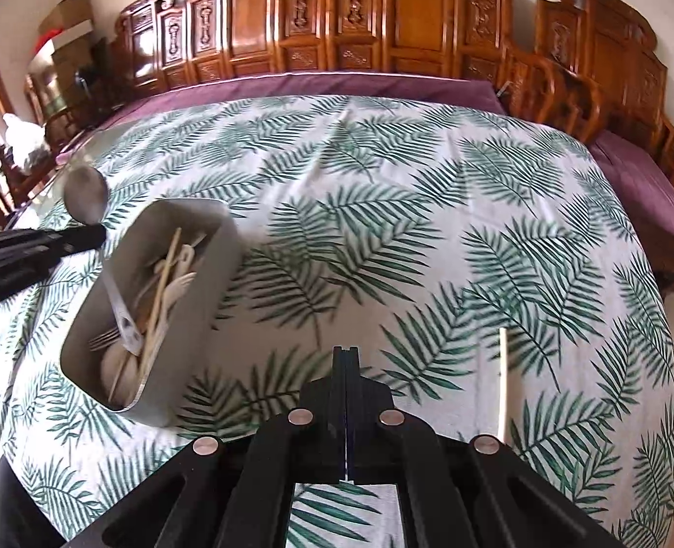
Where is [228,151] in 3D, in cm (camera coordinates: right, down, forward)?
(-17.3, -19.5, 42.9)

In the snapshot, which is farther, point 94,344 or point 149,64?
point 149,64

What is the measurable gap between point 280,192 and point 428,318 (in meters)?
0.224

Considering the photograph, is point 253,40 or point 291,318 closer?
point 291,318

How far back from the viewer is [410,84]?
2.762ft

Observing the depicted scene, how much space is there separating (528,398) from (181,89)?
1663mm

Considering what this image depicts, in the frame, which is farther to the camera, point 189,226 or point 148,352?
point 189,226

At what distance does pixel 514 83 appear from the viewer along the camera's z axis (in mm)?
690

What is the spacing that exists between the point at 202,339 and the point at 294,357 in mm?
83

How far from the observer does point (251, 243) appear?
0.302 meters

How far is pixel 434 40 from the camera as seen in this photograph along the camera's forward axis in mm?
826

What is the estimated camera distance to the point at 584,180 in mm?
351

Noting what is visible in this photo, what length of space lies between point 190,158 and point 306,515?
1.648ft

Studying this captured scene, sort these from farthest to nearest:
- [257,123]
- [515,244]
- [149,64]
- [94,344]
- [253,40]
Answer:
[149,64] > [253,40] > [257,123] > [515,244] > [94,344]

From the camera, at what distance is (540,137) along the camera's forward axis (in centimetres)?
42.7

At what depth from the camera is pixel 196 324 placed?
0.731 feet

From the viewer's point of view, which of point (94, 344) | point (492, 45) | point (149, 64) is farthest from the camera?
point (149, 64)

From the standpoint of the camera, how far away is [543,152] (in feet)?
1.299

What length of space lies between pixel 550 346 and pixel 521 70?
848 millimetres

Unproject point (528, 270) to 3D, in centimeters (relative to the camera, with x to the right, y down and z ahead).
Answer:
(19.1, -0.5, 25.8)

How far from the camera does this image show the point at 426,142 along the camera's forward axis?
402 millimetres

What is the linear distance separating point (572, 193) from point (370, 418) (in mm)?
444

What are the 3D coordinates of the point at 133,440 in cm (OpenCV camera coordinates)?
(-17.5, 14.0, 18.4)
